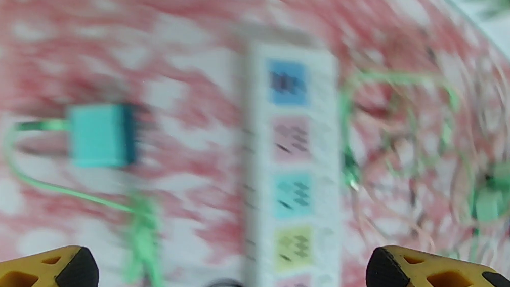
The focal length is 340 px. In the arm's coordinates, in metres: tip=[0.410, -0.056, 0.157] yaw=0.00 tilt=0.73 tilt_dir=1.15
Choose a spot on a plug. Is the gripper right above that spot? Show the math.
Plug: at (100, 136)
Spot straight below the gripper: (143, 205)
Error right in the picture ≈ -0.028 m
Error up in the picture ≈ 0.044 m
Picture right, in the arm's axes = (cos(yaw), sin(yaw)) = (cos(0.00), sin(0.00)) = (1.000, 0.000)
Picture up, in the arm's axes = (-sin(yaw), cos(yaw)) = (0.000, 1.000)
Move = error right * picture right + error up * picture up = -0.028 * (1.000, 0.000) + 0.044 * (0.000, 1.000) = (-0.028, 0.044) m
Goal = tip + move = (0.410, -0.056) + (-0.028, 0.044) = (0.382, -0.012) m
Length of the move = sqrt((-0.028)^2 + 0.044^2) = 0.052 m
Lined up (within 0.02 m)? 0.052 >= 0.02, so no
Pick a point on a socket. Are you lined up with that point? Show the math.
Socket: at (292, 195)
Spot straight below the gripper: (143, 205)
Error right in the picture ≈ 0.107 m
Error up in the picture ≈ 0.004 m
Picture right, in the arm's axes = (cos(yaw), sin(yaw)) = (cos(0.00), sin(0.00)) = (1.000, 0.000)
Picture up, in the arm's axes = (-sin(yaw), cos(yaw)) = (0.000, 1.000)
Move = error right * picture right + error up * picture up = 0.107 * (1.000, 0.000) + 0.004 * (0.000, 1.000) = (0.107, 0.004) m
Goal = tip + move = (0.410, -0.056) + (0.107, 0.004) = (0.517, -0.052) m
Length of the move = sqrt(0.107^2 + 0.004^2) = 0.107 m
Lined up (within 0.02 m)? 0.107 >= 0.02, so no
